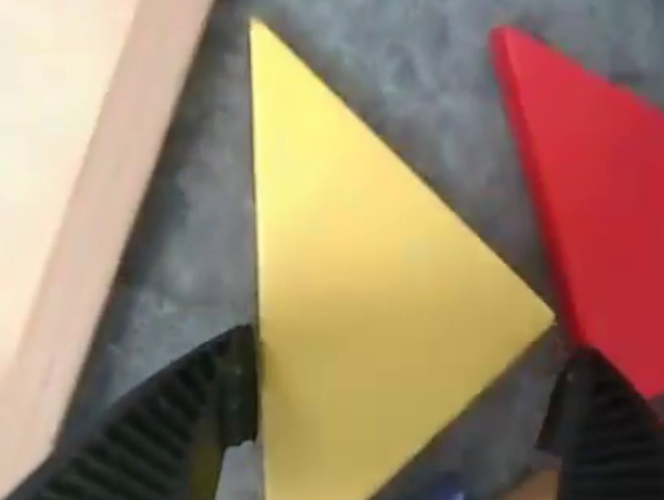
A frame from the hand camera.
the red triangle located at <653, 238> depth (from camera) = 12.7 cm
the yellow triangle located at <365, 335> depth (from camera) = 12.0 cm
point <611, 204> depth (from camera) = 12.5 cm
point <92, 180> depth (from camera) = 11.2 cm
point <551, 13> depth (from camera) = 12.6 cm
